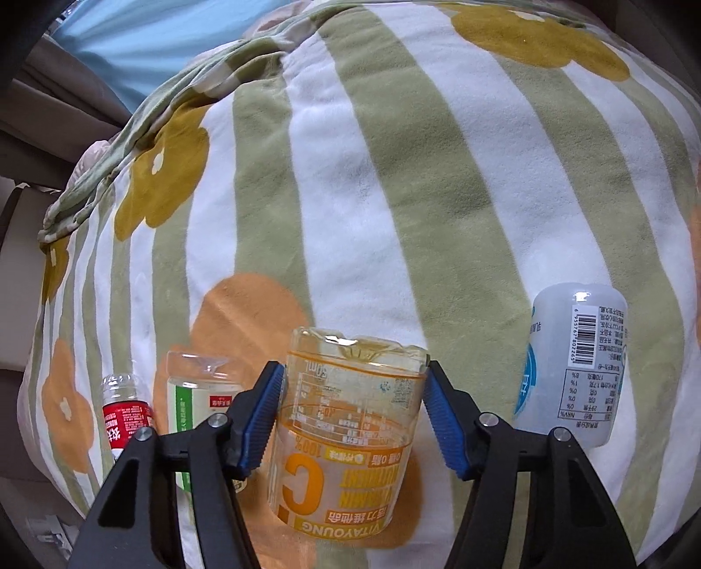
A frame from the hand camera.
[request] Find the distance between the spot @ (574, 368) and the camera. Round it.
[reply] 0.08 m
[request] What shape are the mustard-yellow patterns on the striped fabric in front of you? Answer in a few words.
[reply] Flowers with rounded petals
[request] Find the distance between the surface at (532, 285) and the camera. Round it.
[reply] 0.14 m
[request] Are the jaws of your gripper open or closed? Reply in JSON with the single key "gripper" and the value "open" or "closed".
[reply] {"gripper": "open"}
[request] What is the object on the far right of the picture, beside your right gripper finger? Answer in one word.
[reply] Bottle
